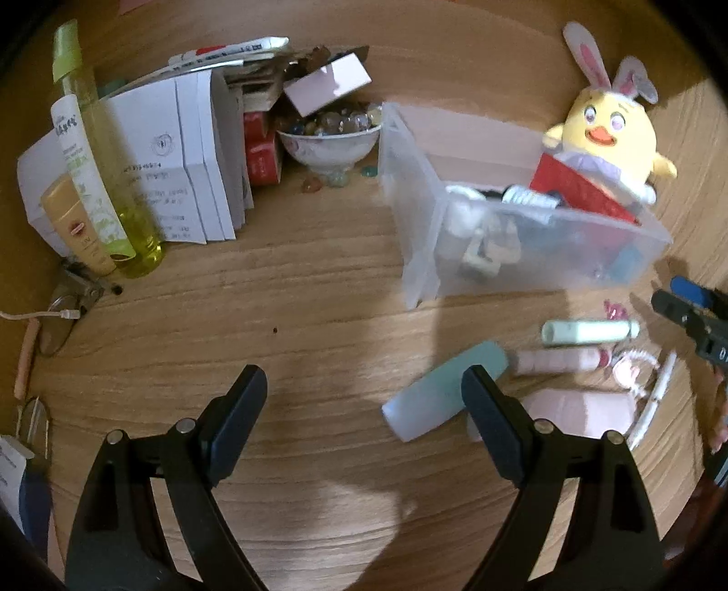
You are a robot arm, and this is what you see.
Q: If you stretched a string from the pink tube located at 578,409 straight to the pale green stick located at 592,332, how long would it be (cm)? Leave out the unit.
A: 6
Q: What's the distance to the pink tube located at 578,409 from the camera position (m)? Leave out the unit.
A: 0.11
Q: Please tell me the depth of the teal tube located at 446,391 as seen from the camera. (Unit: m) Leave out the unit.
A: 0.12
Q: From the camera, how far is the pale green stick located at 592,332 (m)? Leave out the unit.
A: 0.14
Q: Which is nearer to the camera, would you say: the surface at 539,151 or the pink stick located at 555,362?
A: pink stick located at 555,362
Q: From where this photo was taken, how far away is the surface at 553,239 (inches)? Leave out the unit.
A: 5
